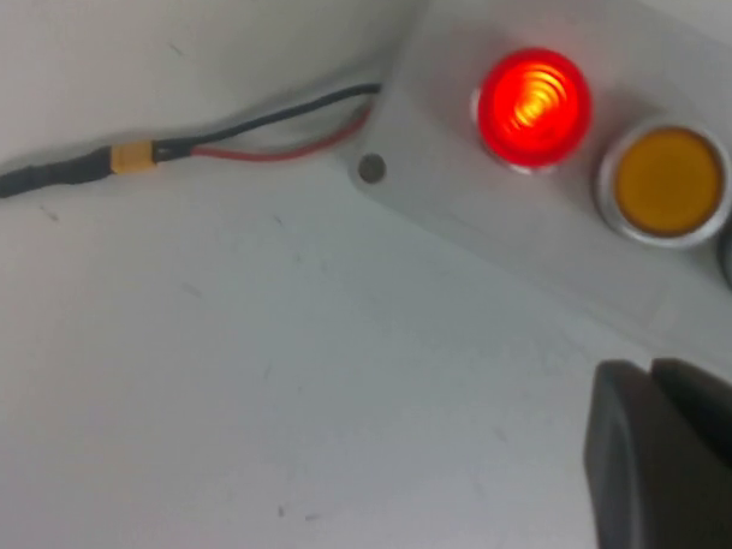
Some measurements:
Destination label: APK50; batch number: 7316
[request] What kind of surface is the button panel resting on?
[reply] A plain whitish surface with small marks
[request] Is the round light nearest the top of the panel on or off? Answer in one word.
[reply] On
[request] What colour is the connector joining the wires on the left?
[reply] The connector is yellow-orange.
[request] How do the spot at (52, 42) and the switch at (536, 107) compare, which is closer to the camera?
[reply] I'd say the switch at (536, 107).
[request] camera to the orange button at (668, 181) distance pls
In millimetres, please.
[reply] Maybe 184 millimetres.
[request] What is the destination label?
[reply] APK50
